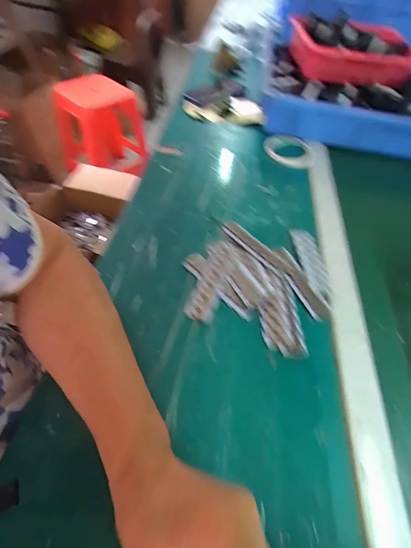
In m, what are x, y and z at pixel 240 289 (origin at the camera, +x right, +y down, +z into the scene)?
(0.043, 0.018, 0.345)

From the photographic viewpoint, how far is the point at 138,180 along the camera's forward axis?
3.517ft

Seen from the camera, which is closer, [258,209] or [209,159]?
[258,209]

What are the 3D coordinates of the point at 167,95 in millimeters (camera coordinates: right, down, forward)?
(-329, -1546, 2454)

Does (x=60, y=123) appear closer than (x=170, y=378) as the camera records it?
No

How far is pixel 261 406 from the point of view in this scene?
27.4 centimetres

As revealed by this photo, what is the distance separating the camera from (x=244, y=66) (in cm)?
80.6

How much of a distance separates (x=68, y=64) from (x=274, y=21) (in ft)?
4.000

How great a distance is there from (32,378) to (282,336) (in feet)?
0.871

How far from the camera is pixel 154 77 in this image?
235.4 cm

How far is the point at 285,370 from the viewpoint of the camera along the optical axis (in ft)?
0.965

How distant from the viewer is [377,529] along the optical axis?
23.5cm

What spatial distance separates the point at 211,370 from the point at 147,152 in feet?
5.470

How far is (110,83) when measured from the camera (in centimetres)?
143.3

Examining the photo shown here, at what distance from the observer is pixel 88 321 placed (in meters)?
0.264

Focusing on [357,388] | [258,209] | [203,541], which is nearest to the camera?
[203,541]

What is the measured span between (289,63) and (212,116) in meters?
0.222

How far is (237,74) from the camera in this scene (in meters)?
0.826

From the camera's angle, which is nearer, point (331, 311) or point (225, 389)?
point (225, 389)

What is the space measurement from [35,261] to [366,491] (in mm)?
361

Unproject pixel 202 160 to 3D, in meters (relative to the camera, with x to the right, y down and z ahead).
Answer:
(-0.006, -0.217, 0.543)

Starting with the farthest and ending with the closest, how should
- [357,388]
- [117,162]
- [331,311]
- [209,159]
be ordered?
[117,162] > [209,159] > [331,311] > [357,388]

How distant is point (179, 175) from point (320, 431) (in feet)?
1.430
